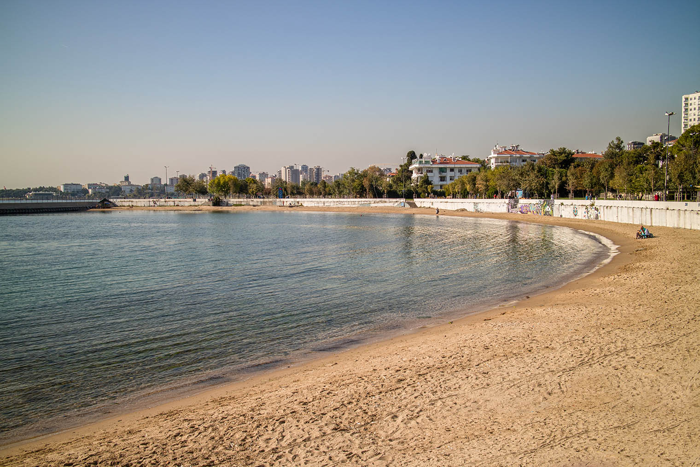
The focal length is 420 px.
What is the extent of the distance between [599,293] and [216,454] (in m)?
14.5

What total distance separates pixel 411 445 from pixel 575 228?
48.5 m

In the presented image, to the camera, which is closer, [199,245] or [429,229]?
[199,245]

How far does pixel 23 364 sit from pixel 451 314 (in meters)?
12.4

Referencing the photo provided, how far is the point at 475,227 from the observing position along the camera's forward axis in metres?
54.9

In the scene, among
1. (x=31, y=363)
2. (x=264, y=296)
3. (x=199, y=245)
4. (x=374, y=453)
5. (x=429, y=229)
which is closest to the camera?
(x=374, y=453)

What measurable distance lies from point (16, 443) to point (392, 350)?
300 inches

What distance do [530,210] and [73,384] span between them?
6933 cm

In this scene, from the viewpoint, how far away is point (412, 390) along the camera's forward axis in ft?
25.6

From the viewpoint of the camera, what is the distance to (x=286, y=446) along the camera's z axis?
6.04m

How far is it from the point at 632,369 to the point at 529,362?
1810 millimetres

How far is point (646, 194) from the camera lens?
57.1 m

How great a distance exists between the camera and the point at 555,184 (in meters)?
72.4

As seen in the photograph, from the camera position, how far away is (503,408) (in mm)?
6789

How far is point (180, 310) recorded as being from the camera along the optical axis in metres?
15.8

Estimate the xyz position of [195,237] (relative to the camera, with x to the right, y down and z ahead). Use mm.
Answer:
(-17623, 473, 48125)

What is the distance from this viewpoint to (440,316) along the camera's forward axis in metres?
14.5

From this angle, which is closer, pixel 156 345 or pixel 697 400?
pixel 697 400

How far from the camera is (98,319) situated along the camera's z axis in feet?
48.6

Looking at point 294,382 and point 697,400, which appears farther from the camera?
point 294,382

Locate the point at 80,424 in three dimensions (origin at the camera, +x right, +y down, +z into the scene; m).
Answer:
(-4.93, 3.49, 7.71)

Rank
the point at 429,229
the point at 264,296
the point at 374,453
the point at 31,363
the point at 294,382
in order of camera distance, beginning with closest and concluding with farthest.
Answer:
1. the point at 374,453
2. the point at 294,382
3. the point at 31,363
4. the point at 264,296
5. the point at 429,229

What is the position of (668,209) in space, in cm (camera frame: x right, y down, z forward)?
(2696, -199, 3572)
